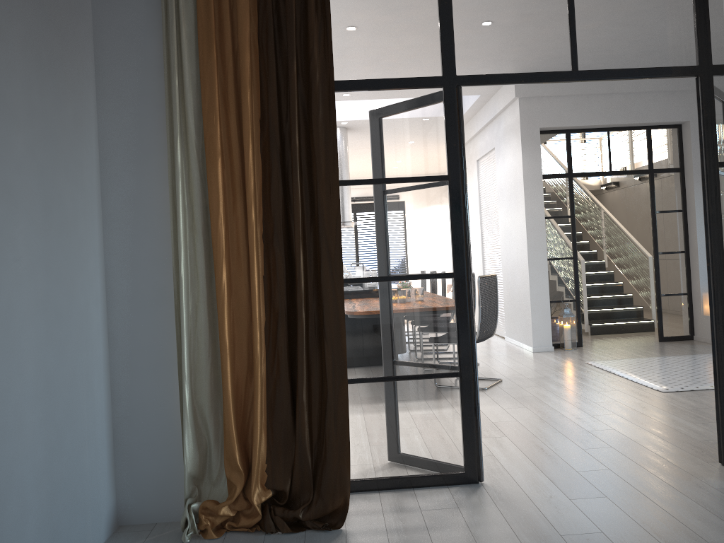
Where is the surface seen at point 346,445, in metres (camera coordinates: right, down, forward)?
(-0.07, 0.85, 2.81)

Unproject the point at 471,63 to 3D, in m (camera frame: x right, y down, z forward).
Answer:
(0.58, -1.01, 3.32)

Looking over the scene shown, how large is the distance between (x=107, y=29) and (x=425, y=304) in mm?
2081

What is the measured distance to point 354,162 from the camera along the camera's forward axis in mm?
3288

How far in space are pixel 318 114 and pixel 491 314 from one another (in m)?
3.43

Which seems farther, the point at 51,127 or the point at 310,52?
the point at 310,52

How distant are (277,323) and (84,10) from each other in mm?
1719

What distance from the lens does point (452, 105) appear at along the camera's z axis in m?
3.31

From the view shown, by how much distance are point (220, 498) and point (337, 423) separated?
2.24 feet

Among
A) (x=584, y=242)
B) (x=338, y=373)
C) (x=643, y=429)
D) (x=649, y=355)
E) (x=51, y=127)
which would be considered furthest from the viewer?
(x=584, y=242)

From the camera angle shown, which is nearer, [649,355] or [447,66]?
[447,66]

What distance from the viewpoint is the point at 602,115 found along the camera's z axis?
7.62 metres

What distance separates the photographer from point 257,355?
2871mm

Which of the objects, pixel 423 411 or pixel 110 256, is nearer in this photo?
pixel 110 256

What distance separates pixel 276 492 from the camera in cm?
290

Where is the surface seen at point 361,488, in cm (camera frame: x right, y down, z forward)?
(0, 121, 326)

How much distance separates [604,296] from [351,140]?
283 inches

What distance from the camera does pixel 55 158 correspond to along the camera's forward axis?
253 centimetres

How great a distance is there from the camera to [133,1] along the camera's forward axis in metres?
3.03

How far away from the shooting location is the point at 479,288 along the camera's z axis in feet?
18.3

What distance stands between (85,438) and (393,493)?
4.94 feet

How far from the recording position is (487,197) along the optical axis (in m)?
9.45

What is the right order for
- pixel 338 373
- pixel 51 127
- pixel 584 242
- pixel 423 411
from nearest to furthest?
pixel 51 127, pixel 338 373, pixel 423 411, pixel 584 242
